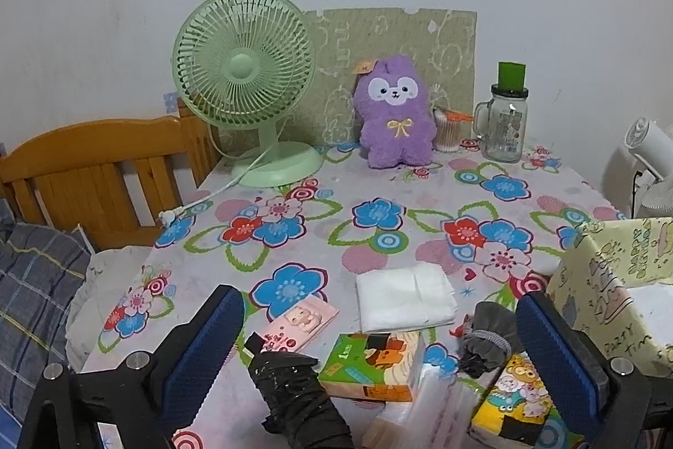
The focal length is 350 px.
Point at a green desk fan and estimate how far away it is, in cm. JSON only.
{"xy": [244, 80], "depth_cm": 43.4}
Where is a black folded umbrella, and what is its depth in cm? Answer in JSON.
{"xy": [301, 407], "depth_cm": 20.2}
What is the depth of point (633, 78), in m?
0.70
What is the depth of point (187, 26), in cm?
39.0
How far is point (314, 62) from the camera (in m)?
0.48
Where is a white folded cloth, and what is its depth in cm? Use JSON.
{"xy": [406, 298], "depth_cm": 30.7}
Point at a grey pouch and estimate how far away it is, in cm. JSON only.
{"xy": [488, 339], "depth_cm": 24.1}
